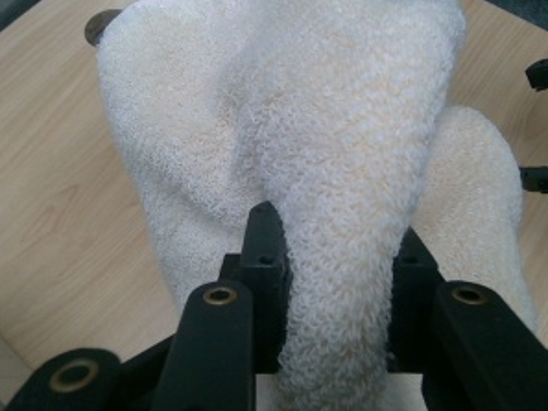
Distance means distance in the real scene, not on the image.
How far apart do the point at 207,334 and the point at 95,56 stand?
1.288 ft

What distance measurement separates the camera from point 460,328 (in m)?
0.062

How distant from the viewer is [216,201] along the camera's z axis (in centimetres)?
10.5

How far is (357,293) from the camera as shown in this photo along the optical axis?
0.077 metres

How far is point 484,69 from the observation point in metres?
0.361

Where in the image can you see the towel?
(333,100)

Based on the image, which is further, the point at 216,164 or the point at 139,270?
the point at 139,270

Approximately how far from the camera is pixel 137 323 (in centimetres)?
29.4

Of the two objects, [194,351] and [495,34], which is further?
[495,34]

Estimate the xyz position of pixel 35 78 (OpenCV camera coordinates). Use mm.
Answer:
(-221, -119, 375)

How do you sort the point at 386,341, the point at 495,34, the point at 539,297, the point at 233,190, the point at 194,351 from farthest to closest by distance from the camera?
the point at 495,34
the point at 539,297
the point at 233,190
the point at 386,341
the point at 194,351

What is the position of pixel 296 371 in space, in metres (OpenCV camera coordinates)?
(0.004, 0.033, 0.078)

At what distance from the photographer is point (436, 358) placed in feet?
0.236

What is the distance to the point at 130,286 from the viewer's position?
30.3cm

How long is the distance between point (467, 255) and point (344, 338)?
0.038m

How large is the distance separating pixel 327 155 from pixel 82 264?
283 mm

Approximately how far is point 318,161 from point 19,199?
0.330 metres

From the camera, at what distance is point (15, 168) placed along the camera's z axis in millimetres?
343
